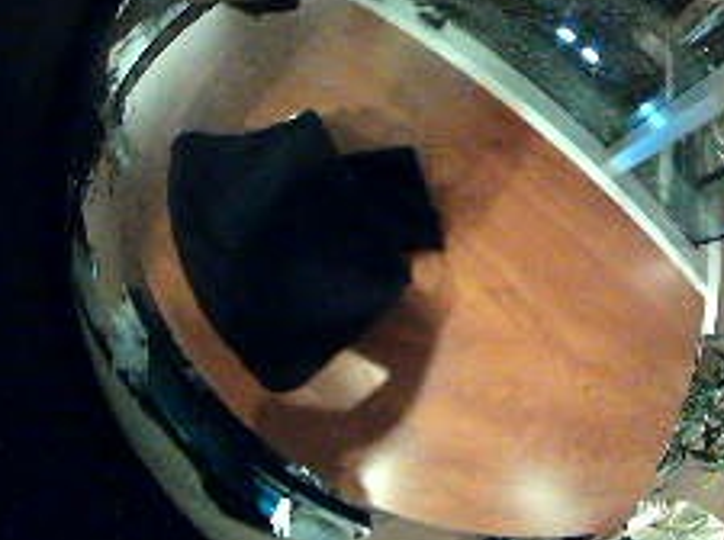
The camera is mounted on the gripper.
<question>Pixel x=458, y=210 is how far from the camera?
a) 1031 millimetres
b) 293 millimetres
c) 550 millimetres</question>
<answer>b) 293 millimetres</answer>
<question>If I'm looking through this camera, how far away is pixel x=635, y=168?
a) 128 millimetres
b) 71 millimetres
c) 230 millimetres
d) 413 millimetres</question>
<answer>d) 413 millimetres</answer>
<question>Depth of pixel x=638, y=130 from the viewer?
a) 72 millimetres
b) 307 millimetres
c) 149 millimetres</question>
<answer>b) 307 millimetres</answer>
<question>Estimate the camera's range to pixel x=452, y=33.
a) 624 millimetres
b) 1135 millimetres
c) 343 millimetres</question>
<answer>a) 624 millimetres</answer>
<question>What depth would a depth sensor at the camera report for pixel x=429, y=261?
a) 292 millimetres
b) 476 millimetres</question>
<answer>a) 292 millimetres</answer>
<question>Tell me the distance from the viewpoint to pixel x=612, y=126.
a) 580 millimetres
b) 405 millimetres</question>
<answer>b) 405 millimetres</answer>
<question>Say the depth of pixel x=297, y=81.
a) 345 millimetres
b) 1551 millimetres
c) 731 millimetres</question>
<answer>a) 345 millimetres</answer>
